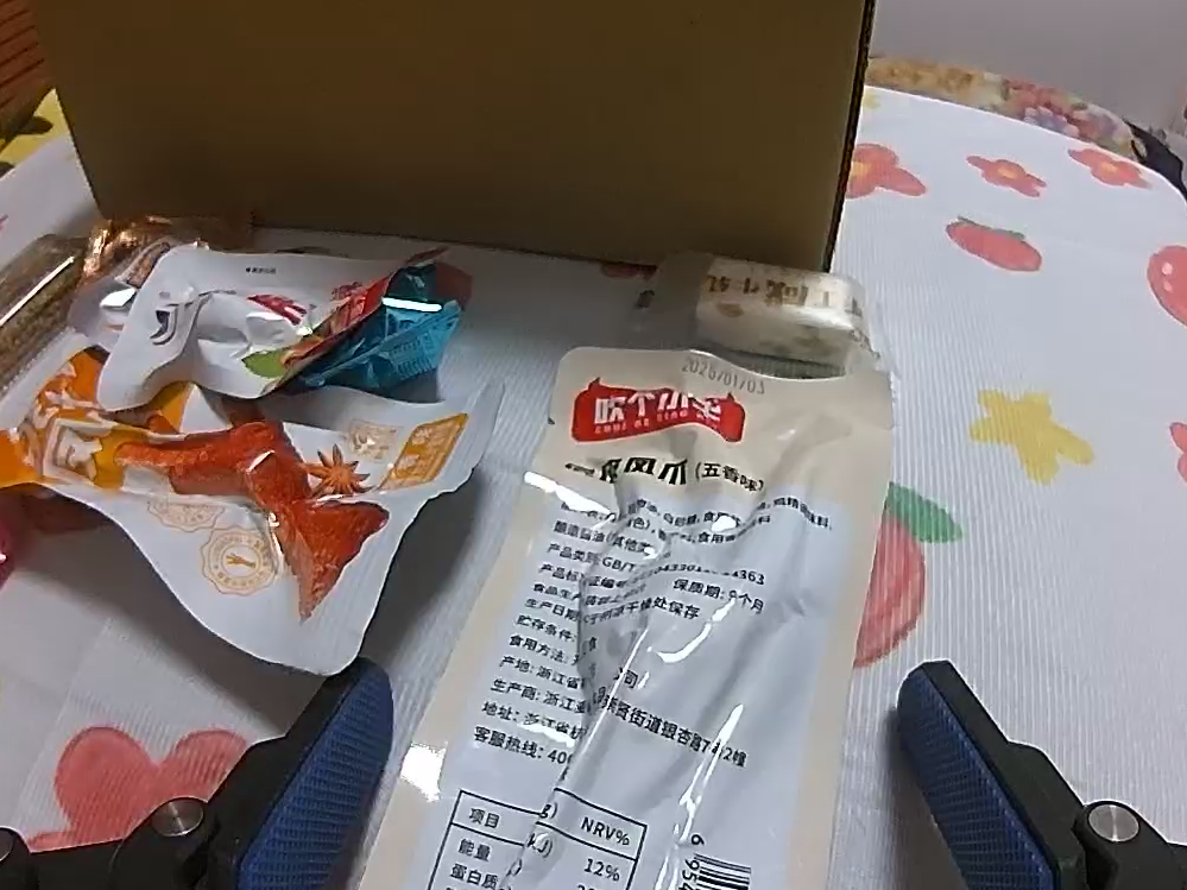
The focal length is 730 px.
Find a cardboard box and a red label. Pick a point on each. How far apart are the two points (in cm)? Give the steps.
Cardboard box: at (601, 43), depth ≈ 15.0 cm
Red label: at (607, 412), depth ≈ 15.9 cm
Offset across the image ≈ 8.7 cm
Depth offset = 15.9 - 15.0 = 0.9 cm
Distance = √(offset across the image² + depth offset²) = √(8.7² + 0.9²) = 8.7 cm
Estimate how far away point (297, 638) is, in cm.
10.4
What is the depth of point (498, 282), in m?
0.197
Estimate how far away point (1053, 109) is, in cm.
102.5
